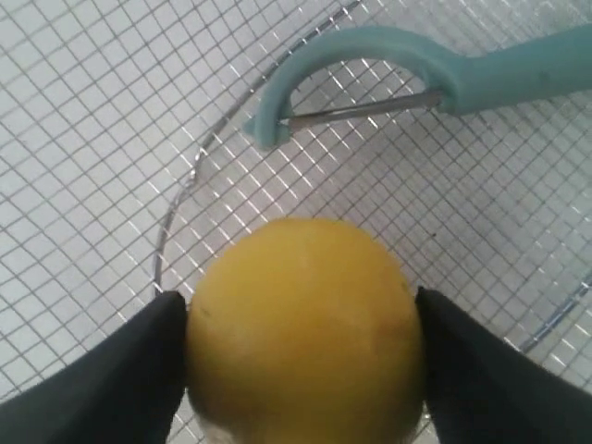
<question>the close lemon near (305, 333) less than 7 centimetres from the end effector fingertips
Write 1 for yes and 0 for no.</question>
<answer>1</answer>
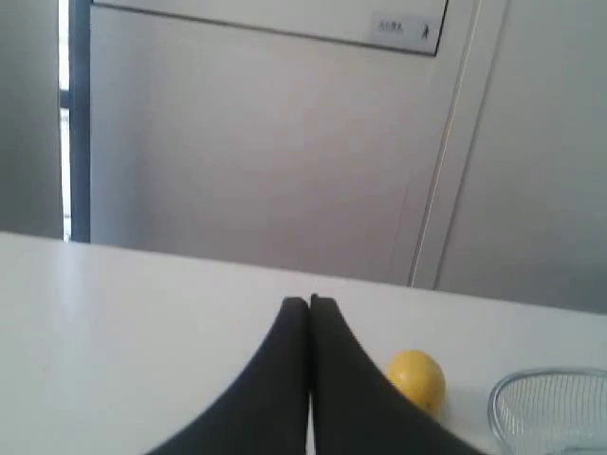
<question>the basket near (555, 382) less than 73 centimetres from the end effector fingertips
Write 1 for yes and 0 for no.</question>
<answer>1</answer>
